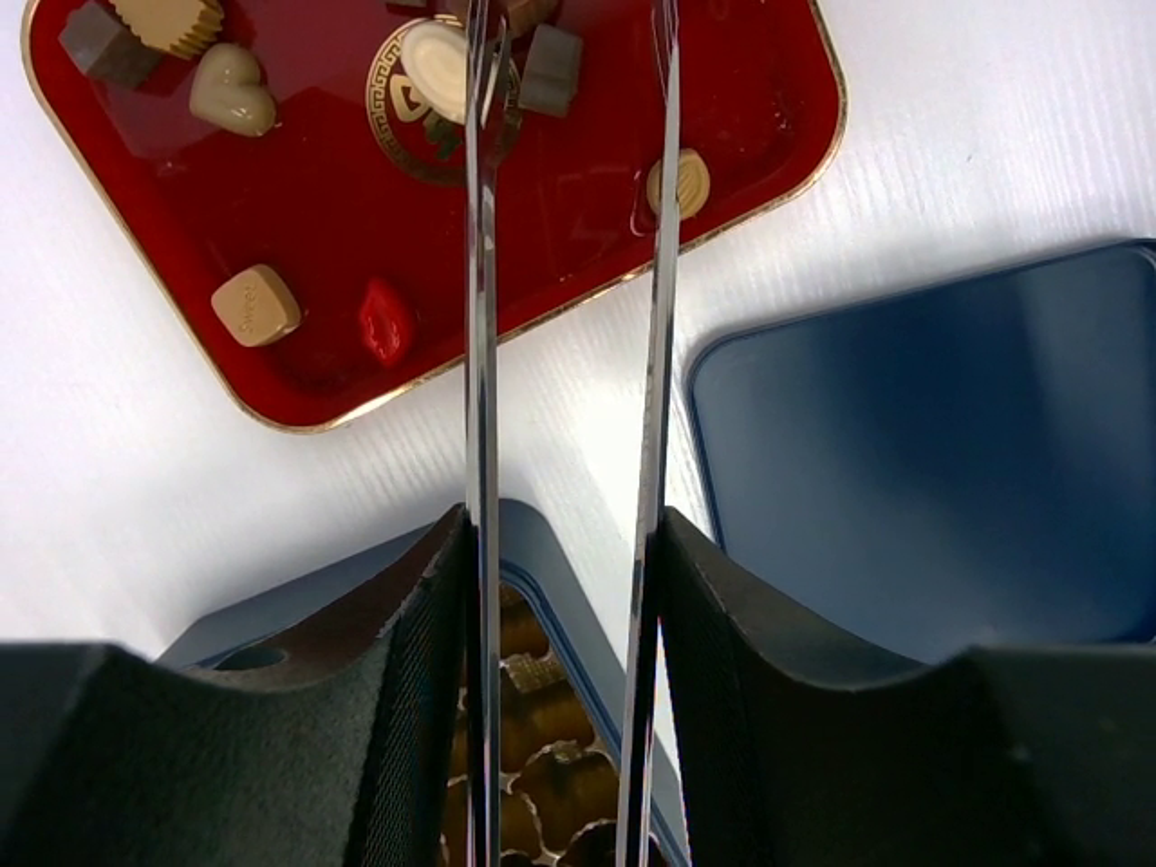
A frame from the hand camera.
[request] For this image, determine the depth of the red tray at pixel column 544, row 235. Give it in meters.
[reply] 0.260 meters
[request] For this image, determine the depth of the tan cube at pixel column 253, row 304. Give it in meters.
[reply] 0.259 meters
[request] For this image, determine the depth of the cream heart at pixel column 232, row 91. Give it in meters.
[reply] 0.237 meters
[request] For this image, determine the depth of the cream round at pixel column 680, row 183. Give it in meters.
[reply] 0.243 meters
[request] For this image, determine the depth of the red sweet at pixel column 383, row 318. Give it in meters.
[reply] 0.259 meters
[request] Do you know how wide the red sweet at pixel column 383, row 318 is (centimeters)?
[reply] 2.4 centimeters
